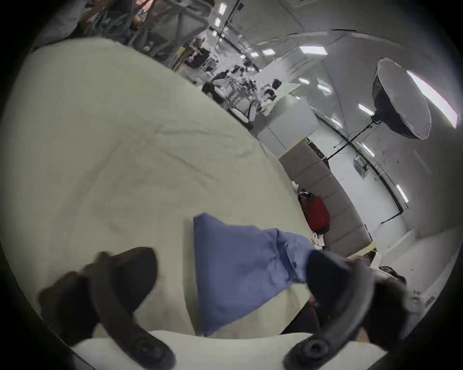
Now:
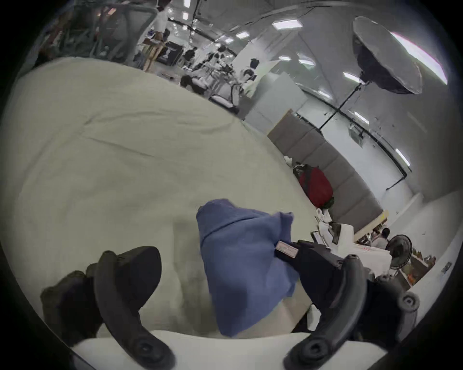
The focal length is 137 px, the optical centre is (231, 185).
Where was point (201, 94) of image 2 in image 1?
[220, 103]
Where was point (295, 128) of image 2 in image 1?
[306, 157]
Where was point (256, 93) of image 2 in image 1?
[273, 113]
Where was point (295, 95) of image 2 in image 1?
[309, 122]
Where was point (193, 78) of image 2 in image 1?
[215, 86]
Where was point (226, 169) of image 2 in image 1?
[256, 192]
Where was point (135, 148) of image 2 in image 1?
[200, 167]
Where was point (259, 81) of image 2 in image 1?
[277, 101]
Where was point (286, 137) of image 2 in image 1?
[296, 164]
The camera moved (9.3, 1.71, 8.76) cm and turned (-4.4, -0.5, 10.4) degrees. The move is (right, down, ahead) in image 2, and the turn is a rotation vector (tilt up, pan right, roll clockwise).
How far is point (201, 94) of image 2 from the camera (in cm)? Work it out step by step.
Match in image 1: (220, 103)
Lens distortion: too large to triangulate
Estimated depth ≈ 296.5 cm
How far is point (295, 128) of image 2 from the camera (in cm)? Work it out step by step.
Match in image 1: (306, 157)
Lens distortion: too large to triangulate
Estimated depth ≈ 102.8 cm
